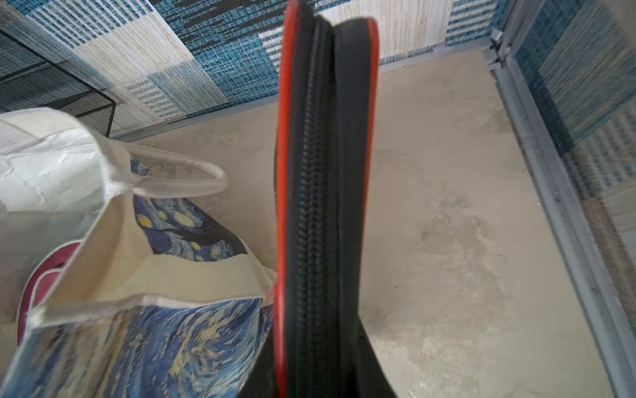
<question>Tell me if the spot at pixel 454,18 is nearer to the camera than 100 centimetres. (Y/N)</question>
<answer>Y</answer>
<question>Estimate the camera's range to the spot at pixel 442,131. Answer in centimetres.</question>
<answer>34.9 centimetres</answer>
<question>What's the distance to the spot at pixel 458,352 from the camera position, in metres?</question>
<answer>0.267 metres</answer>
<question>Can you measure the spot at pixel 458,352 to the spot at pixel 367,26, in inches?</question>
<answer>13.3 inches</answer>
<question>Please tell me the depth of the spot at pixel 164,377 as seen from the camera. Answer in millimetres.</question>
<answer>172 millimetres</answer>
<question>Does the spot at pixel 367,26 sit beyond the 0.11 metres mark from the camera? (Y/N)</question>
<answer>N</answer>
